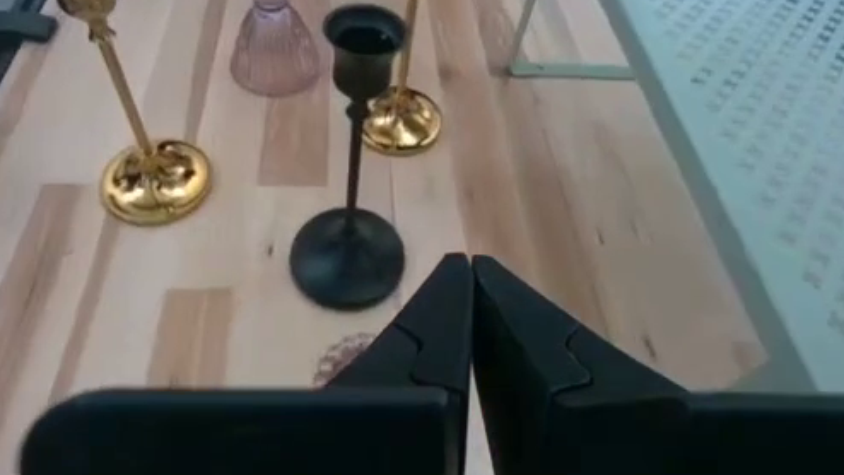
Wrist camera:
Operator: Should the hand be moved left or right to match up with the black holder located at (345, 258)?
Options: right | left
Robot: left
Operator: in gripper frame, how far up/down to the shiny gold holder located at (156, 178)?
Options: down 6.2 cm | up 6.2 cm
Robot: down 6.2 cm
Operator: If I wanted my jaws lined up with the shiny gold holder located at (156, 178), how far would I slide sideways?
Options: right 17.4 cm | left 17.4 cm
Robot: left 17.4 cm
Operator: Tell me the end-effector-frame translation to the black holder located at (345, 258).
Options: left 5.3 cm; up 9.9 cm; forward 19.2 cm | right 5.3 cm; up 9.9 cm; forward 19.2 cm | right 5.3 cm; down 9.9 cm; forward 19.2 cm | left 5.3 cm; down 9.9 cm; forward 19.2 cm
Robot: left 5.3 cm; down 9.9 cm; forward 19.2 cm
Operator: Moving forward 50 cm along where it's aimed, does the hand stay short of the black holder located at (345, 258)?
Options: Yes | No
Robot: No
